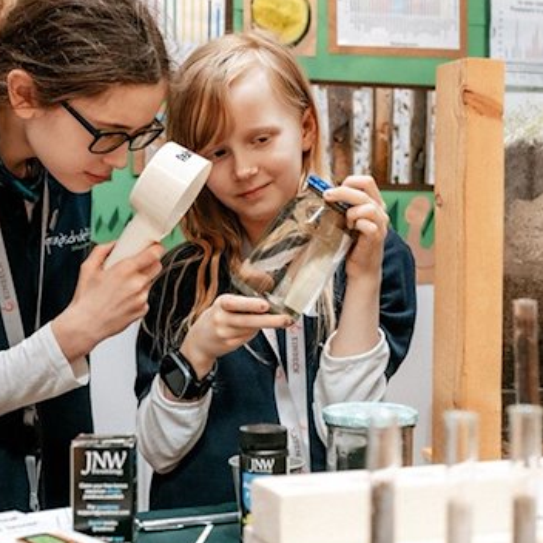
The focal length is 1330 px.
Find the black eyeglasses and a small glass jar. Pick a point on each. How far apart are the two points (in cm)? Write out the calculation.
Black eyeglasses: at (118, 136), depth ~ 153.8 cm
Small glass jar: at (296, 252), depth ~ 147.1 cm
Offset across the image ~ 24.5 cm
Depth offset = 153.8 - 147.1 = 6.7 cm
Distance = sqrt(offset across the image**2 + depth offset**2) = sqrt(24.5**2 + 6.7**2) = 25.4 cm
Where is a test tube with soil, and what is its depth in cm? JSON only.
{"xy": [384, 522], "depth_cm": 93.9}
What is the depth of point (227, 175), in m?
1.640
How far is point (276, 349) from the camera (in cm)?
160.5
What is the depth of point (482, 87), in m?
1.336
